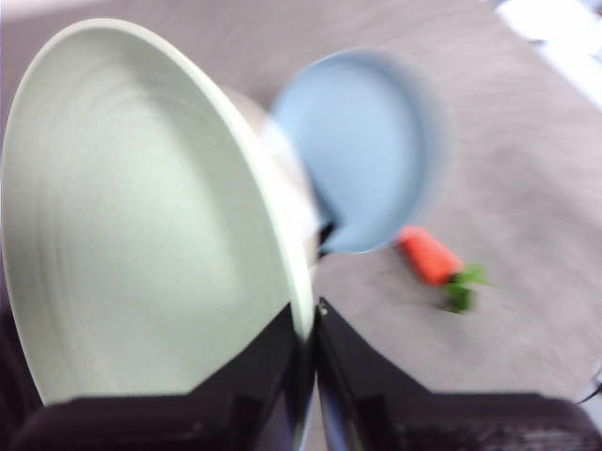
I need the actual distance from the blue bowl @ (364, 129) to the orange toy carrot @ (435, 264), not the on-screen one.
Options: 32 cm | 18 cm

18 cm

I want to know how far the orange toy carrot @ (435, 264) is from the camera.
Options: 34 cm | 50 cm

50 cm

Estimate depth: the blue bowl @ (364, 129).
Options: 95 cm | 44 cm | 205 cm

44 cm

